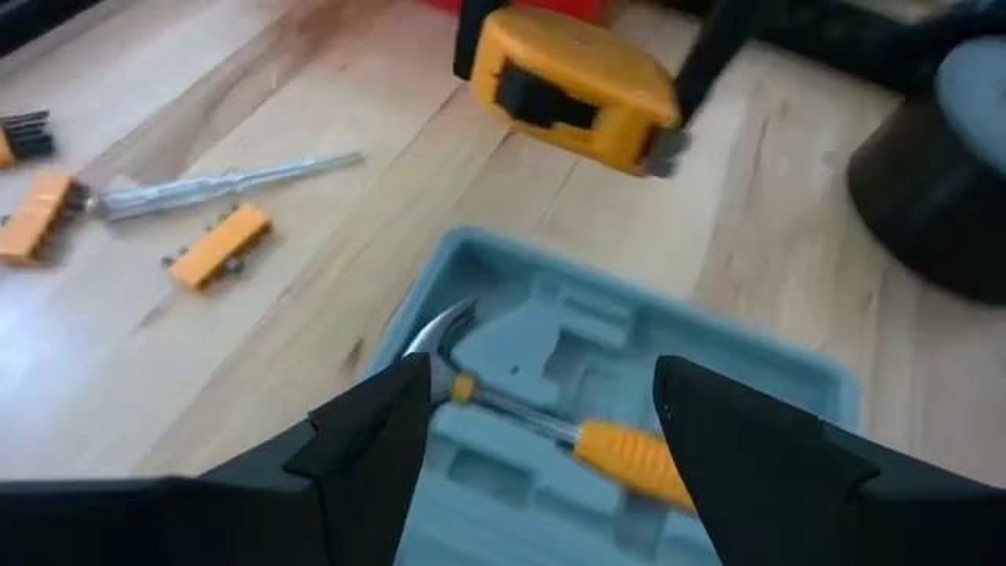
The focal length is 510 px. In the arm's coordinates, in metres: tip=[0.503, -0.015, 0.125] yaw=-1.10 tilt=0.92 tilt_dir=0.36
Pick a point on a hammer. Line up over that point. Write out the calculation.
Hammer: at (535, 417)
Spot straight below the gripper: (497, 483)
Gap right in the picture ≈ 0.015 m
Gap up in the picture ≈ 0.025 m
Picture right, in the arm's axes = (cos(yaw), sin(yaw)) = (cos(-1.10), sin(-1.10)) = (0.454, -0.891)
Picture up, in the arm's axes = (-sin(yaw), cos(yaw)) = (0.891, 0.454)
Move = gap right * picture right + gap up * picture up = 0.015 * (0.454, -0.891) + 0.025 * (0.891, 0.454) = (0.029, -0.002) m
Target = tip + move = (0.503, -0.015) + (0.029, -0.002) = (0.532, -0.017) m
Length of the move = sqrt(0.029^2 + (-0.002)^2) = 0.029 m
Already lined up (within 0.02 m)? 0.029 >= 0.02, so no
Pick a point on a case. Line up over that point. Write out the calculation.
Case: at (516, 338)
Spot straight below the gripper: (497, 483)
Gap right in the picture ≈ 0.008 m
Gap up in the picture ≈ 0.061 m
Picture right, in the arm's axes = (cos(yaw), sin(yaw)) = (cos(-1.10), sin(-1.10)) = (0.454, -0.891)
Picture up, in the arm's axes = (-sin(yaw), cos(yaw)) = (0.891, 0.454)
Move = gap right * picture right + gap up * picture up = 0.008 * (0.454, -0.891) + 0.061 * (0.891, 0.454) = (0.058, 0.021) m
Target = tip + move = (0.503, -0.015) + (0.058, 0.021) = (0.561, 0.006) m
Length of the move = sqrt(0.058^2 + 0.021^2) = 0.062 m
Already lined up (within 0.02 m)? 0.062 >= 0.02, so no
